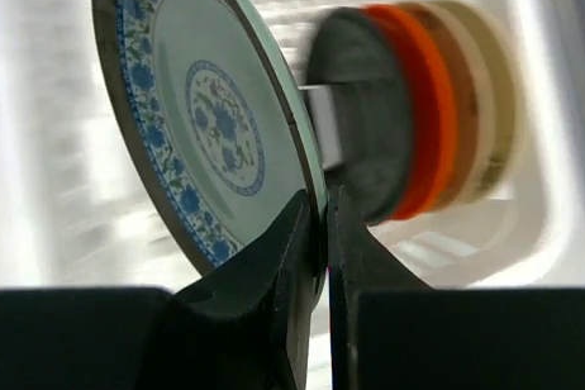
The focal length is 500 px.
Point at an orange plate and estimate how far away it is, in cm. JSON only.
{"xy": [432, 99], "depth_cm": 29.5}
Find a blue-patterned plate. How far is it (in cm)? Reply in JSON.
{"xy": [209, 110], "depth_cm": 19.7}
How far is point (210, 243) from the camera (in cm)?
21.8
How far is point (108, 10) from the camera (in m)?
0.204
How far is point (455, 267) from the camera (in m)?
0.327
